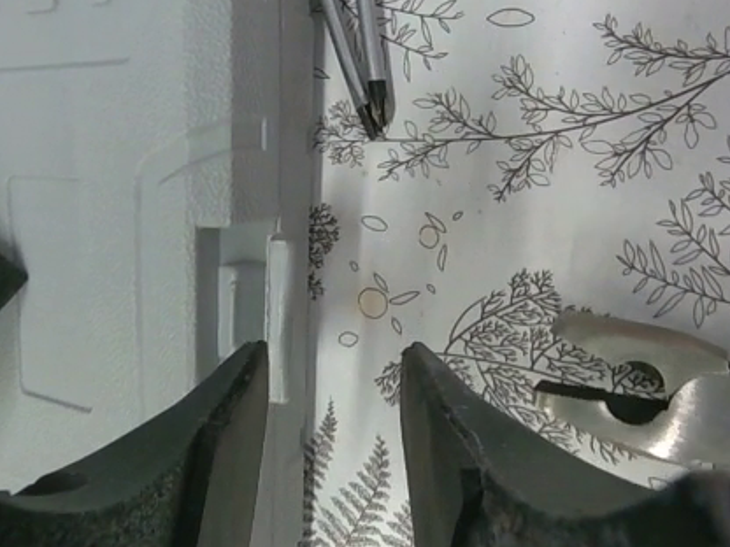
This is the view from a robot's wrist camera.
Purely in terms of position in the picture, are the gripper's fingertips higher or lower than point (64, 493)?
Higher
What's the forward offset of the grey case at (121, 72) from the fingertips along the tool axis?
About 0.062 m
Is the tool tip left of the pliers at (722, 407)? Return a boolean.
True
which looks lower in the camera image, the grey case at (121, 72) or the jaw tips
The jaw tips
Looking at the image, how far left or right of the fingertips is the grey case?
Left 0.052 m
